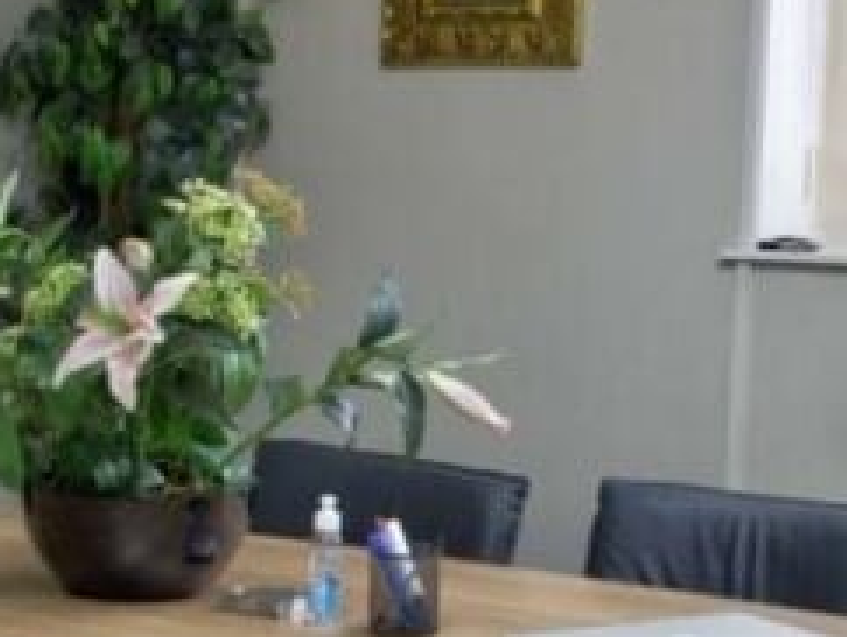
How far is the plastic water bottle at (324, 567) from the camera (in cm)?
244.7
